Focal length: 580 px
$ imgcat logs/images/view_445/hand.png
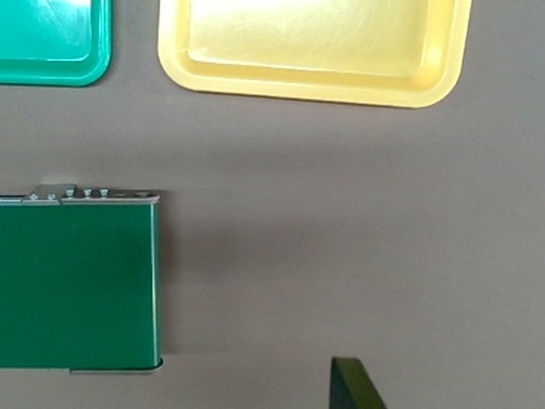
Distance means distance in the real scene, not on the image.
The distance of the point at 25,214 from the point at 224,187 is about 181 millimetres.
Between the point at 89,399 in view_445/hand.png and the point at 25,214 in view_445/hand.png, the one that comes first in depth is the point at 25,214 in view_445/hand.png.
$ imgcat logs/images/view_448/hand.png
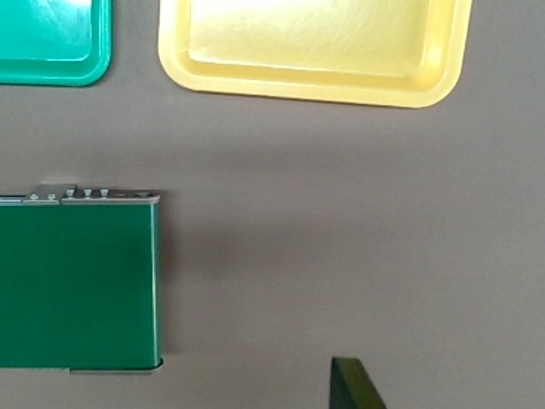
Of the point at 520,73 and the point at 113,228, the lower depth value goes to the point at 113,228.
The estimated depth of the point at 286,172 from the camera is 546 millimetres.
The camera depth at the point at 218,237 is 555 millimetres.
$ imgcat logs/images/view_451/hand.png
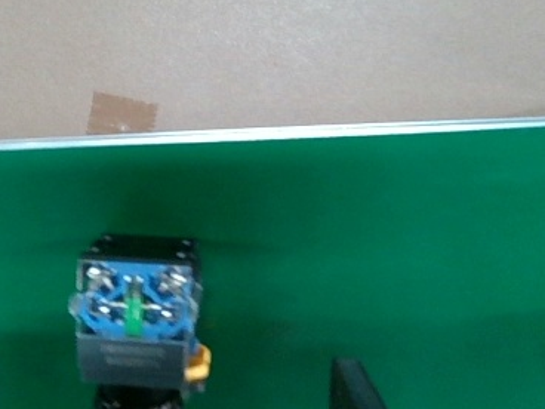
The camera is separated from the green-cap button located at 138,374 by 170 millimetres.
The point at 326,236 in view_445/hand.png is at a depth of 566 millimetres.
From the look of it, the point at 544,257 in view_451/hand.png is 192 millimetres from the camera.
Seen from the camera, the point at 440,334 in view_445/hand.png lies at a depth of 604 millimetres.
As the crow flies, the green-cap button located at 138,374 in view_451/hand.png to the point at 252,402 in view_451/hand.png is 45 millimetres.
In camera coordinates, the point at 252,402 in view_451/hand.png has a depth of 196 millimetres.
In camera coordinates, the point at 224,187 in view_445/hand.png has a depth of 544 millimetres.
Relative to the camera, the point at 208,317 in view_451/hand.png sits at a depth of 190 millimetres.
